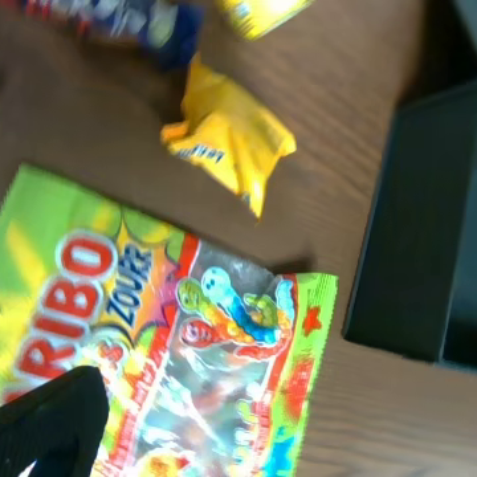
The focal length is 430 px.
TCP to the yellow packet at (231, 138) along tool axis (metres): 0.153
gripper-frame in-plane TCP move to the yellow packet at (231, 138) (metres; positive means right and up): -0.035, 0.021
end effector lateral offset to the Haribo bag at (101, 290) (metres; use signs: + is right): -0.092
the Haribo bag at (101, 290) depth value (metres): 0.201
